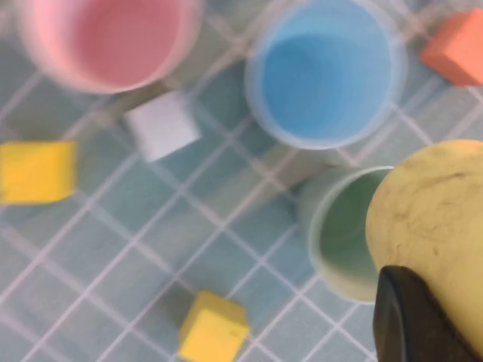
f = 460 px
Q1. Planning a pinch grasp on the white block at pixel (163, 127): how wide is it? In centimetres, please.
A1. 3.6 cm

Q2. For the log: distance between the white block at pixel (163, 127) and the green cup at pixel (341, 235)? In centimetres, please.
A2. 14.5 cm

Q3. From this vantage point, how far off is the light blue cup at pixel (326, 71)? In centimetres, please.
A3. 31.3 cm

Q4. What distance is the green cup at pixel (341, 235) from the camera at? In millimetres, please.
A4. 326 mm

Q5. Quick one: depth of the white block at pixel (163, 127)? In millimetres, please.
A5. 289 mm

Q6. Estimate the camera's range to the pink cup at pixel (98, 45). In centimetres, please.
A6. 30.9 cm

